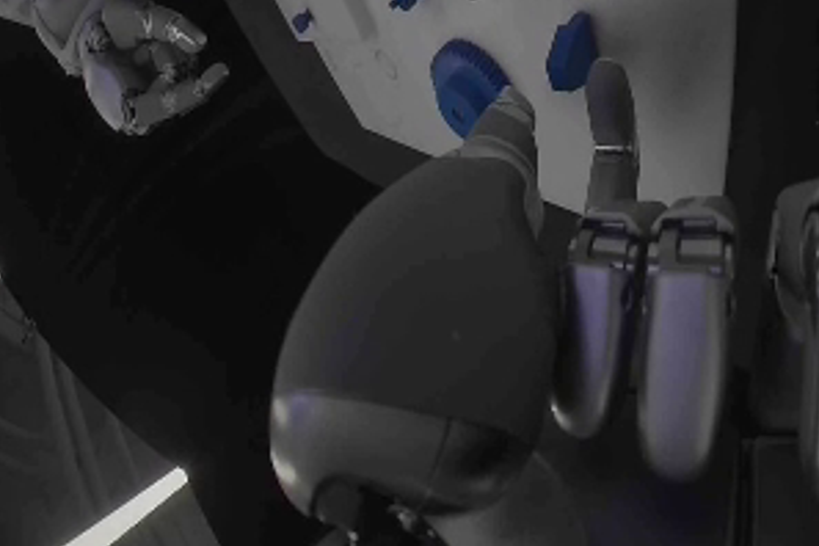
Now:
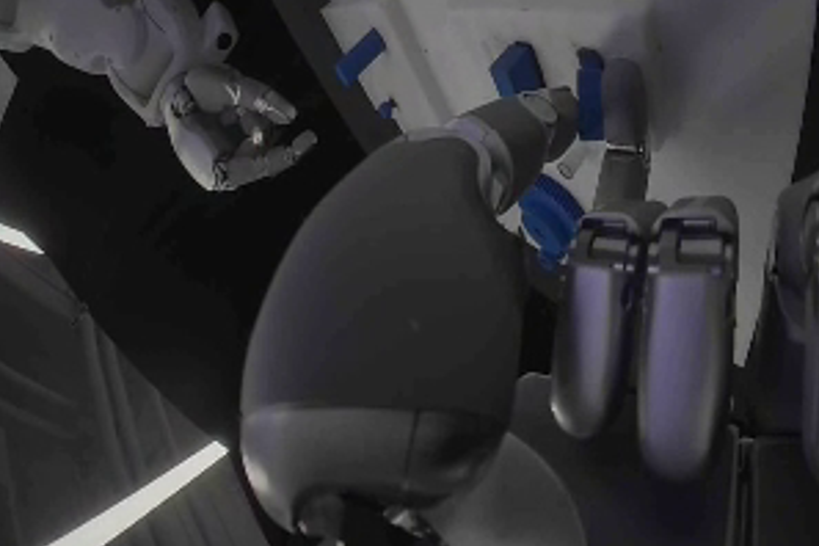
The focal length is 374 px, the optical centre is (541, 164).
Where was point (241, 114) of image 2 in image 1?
[154, 50]
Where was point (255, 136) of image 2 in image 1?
[167, 73]
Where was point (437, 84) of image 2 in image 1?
out of view
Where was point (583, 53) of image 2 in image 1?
out of view
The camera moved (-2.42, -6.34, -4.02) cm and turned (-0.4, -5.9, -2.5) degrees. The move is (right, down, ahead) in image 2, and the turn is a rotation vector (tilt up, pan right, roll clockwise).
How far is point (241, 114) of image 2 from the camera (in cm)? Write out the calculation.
Match in image 1: (154, 50)
Lens distortion: too large to triangulate
Depth ≈ 31.1 cm
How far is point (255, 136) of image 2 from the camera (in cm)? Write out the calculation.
Match in image 1: (167, 73)
Lens distortion: too large to triangulate
Depth ≈ 31.1 cm
